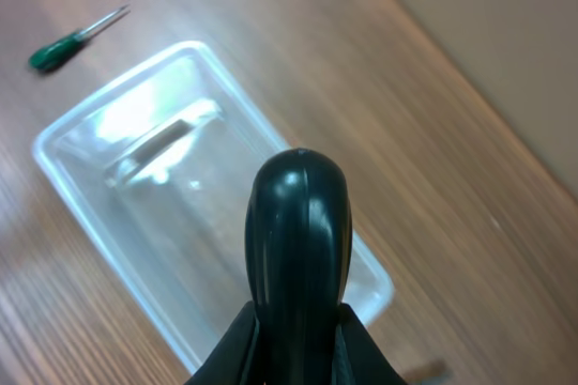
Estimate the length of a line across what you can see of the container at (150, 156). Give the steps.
Physical size ~ 24.3 cm
Edge pixels: (107, 259), (277, 133)
Apparent size = sqrt((277 - 107)**2 + (259 - 133)**2) = 212 px
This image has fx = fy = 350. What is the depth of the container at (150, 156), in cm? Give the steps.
Distance from the camera = focal length * physical size / apparent size = 350 * 24.3 / 212 = 40.1 cm
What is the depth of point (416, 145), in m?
0.442
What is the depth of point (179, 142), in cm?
41.7
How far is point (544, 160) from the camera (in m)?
0.448
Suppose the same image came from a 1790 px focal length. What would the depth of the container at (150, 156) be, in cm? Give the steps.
Distance from the camera = focal length * physical size / apparent size = 1790 * 24.3 / 212 = 205.2 cm
